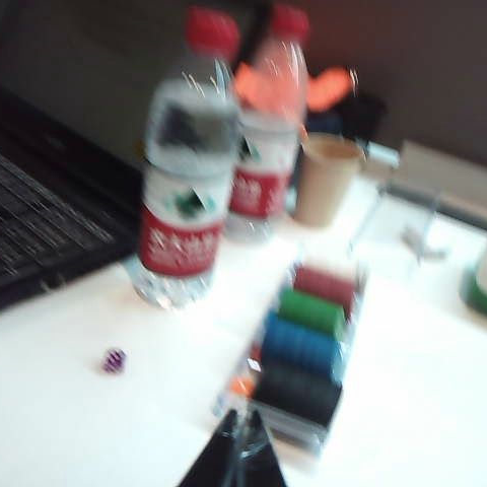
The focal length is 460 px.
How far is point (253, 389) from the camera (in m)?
0.30
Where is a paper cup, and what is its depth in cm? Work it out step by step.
Position in the image: (333, 159)
Opposite edges: (324, 226), (335, 136)
Span in pixels = √((335 − 324)² + (226 − 136)²) = 91 px
True span ≈ 10.6 cm
Distance = focal length × true span / span in pixels = 460 × 10.6 / 91 = 53.6 cm
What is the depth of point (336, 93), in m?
0.66
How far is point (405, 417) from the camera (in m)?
0.34
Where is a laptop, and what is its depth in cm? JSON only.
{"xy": [49, 122], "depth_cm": 51.4}
